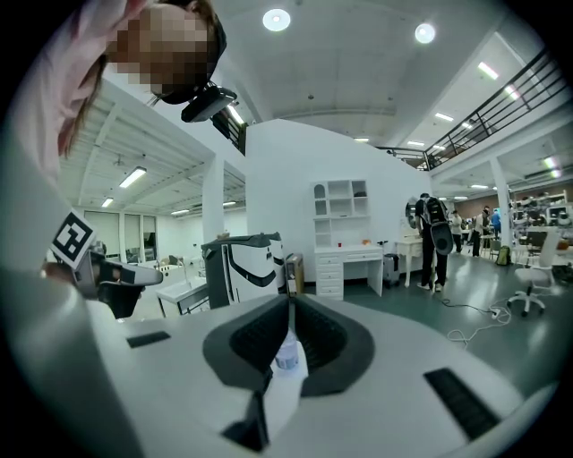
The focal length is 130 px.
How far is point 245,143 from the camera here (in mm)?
2741

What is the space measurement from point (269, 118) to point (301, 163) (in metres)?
4.021

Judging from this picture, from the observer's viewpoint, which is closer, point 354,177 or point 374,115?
point 354,177

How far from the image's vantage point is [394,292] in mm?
1743

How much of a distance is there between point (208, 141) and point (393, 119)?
7370 mm

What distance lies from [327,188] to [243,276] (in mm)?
1854

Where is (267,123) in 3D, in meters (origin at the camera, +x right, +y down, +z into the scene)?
(-0.560, -2.395, 2.657)

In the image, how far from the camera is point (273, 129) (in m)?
2.624

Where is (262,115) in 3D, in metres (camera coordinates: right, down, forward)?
(-1.021, -3.976, 3.962)

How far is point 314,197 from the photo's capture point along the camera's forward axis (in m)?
2.261

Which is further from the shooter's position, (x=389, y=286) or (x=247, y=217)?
(x=247, y=217)

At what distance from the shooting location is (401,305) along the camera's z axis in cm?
137.2

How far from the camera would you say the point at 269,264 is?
140.7 centimetres

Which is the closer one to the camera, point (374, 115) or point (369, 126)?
point (374, 115)

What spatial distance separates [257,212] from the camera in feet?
8.680

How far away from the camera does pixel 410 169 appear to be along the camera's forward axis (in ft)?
7.152

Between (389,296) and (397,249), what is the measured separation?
959mm
